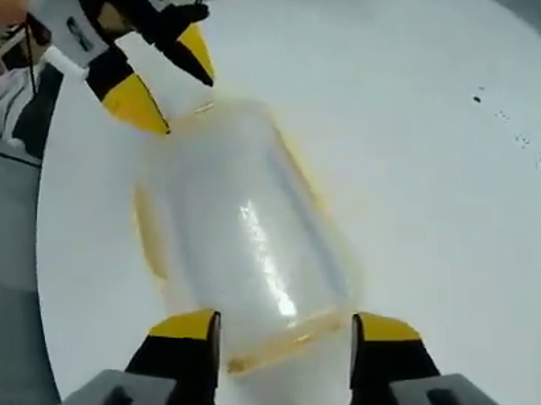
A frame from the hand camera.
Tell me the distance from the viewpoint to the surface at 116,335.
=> 0.201 m
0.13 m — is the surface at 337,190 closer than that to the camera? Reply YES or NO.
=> NO
